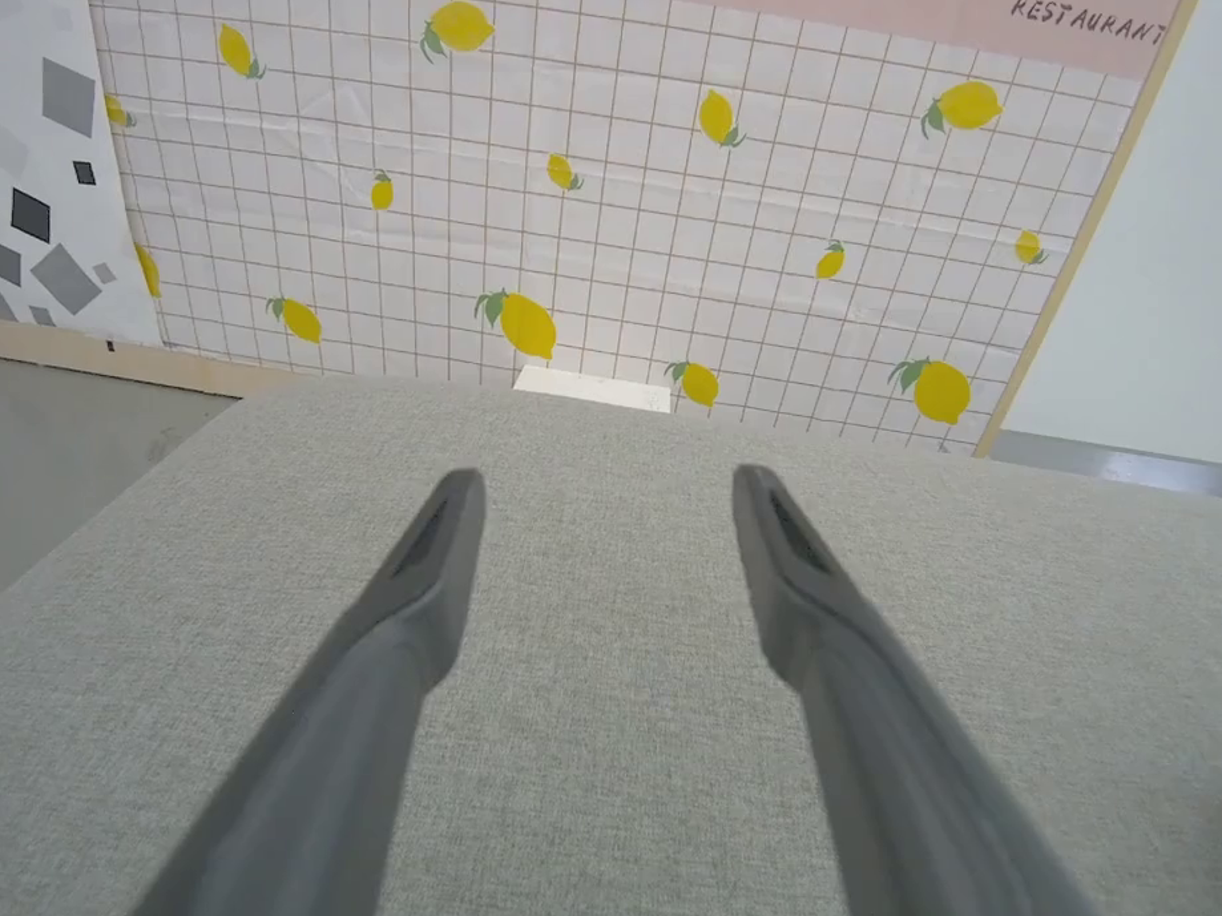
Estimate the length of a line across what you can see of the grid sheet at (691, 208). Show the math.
Physical span ≈ 122.2 cm
Edges: (117, 138), (1066, 255)
Span in the image = √((1066 - 117)² + (255 - 138)²) = 956 px
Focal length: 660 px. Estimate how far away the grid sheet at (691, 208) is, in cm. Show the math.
Distance = focal length × physical span / span in the image = 660 × 122.2 / 956 = 84.4 cm
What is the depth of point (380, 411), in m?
0.410
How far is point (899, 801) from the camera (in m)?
0.061
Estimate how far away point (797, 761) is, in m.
0.213
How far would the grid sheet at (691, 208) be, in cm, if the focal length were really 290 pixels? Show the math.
Distance = focal length × physical span / span in the image = 290 × 122.2 / 956 = 37.1 cm
